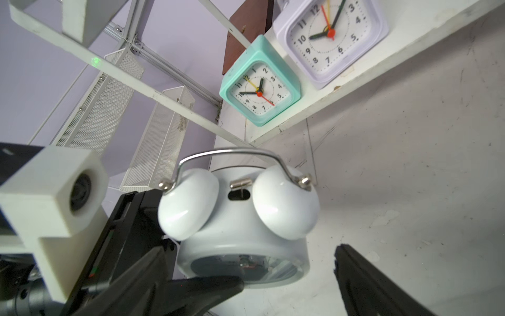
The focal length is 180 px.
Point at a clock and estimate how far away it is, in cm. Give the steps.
Position in the image: (260, 86)
Edge pixels: (234, 106), (285, 62)
Span in pixels = sqrt((285 - 234)^2 + (106 - 62)^2) = 67 px
Physical span ≈ 6.3 cm
Depth = focal length * physical span / span in pixels = 180 * 6.3 / 67 = 16.9 cm
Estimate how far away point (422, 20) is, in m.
0.116
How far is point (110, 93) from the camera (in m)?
0.441
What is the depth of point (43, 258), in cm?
8.5
